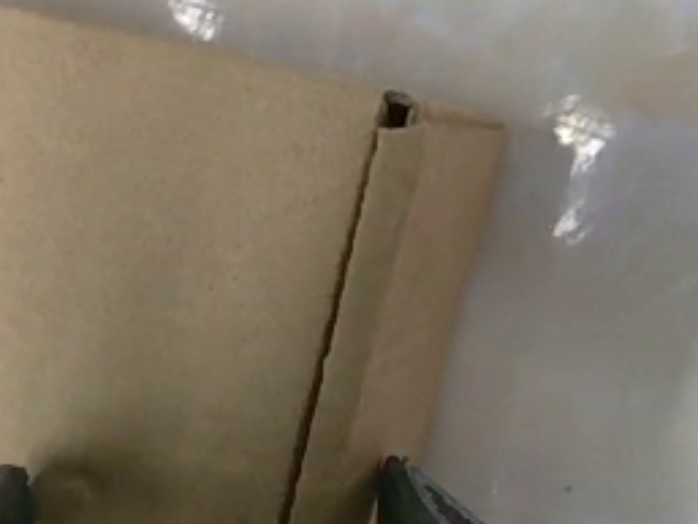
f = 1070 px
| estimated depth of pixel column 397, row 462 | 14cm |
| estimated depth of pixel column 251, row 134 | 13cm |
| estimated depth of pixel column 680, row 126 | 16cm |
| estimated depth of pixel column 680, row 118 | 16cm |
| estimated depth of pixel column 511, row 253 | 17cm |
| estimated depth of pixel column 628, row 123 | 16cm |
